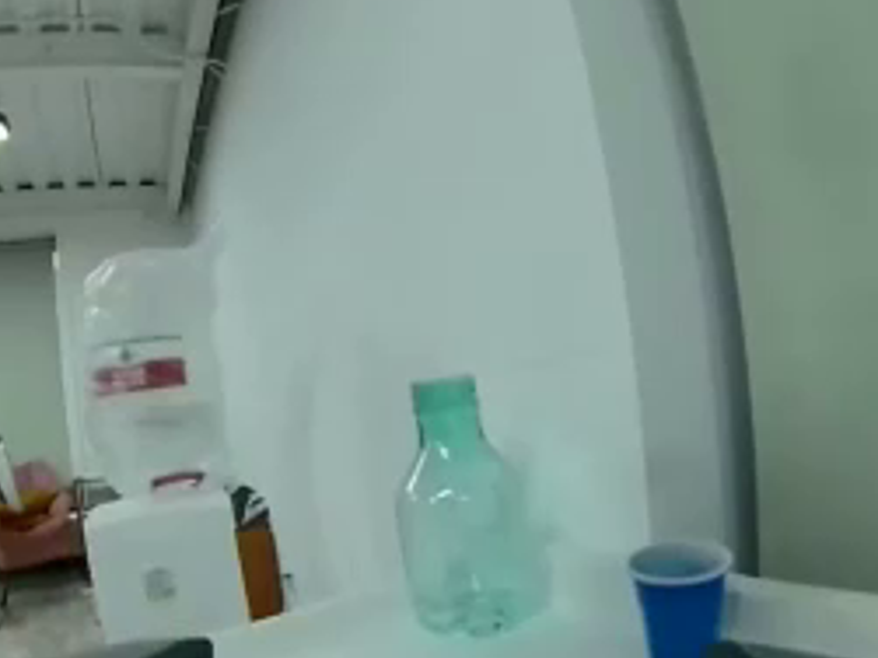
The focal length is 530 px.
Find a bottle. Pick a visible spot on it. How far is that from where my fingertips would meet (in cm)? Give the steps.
Where the fingertips would meet: at (401, 634), depth ≈ 10.7 cm
Bottle: at (463, 512), depth ≈ 46.1 cm
Forward = object depth − fingertip depth = 46.1 − 10.7 = 35.4 cm
Right of the fingertips ≈ 3.3 cm
Down from the fingertips ≈ 6.0 cm
Straight-line distance = √(forward² + right² + down²) = √(35.4² + 3.3² + 6.0²) = 36.1 cm
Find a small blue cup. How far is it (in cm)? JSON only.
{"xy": [687, 607], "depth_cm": 31.1}
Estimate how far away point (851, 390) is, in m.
0.394
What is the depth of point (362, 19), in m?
0.866
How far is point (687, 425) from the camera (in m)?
0.464
